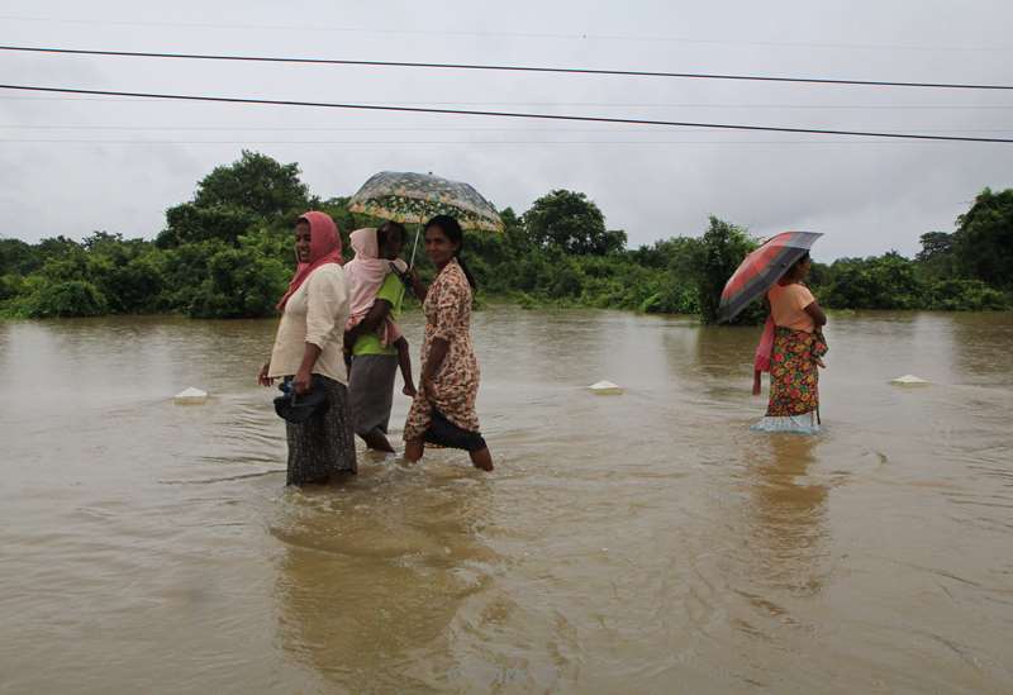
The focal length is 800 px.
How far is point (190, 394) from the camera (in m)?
8.391
